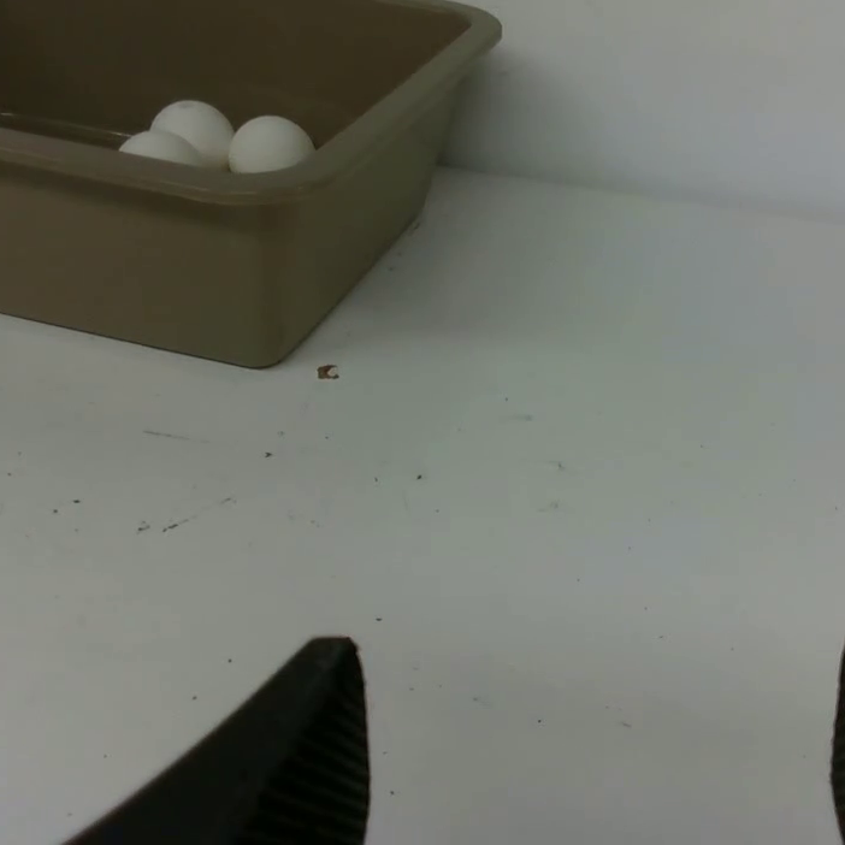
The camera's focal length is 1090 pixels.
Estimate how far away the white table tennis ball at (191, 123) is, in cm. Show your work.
True size ≈ 3.5 cm
Edge pixels: (166, 107), (229, 149)
Size in pixels = √((229 - 166)² + (149 - 107)²) = 76 px
Distance = focal length · true size / size in pixels = 1090 · 3.5 / 76 = 50.2 cm
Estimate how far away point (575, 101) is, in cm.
57.1
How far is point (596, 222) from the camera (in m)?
0.556
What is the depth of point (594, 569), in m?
0.349
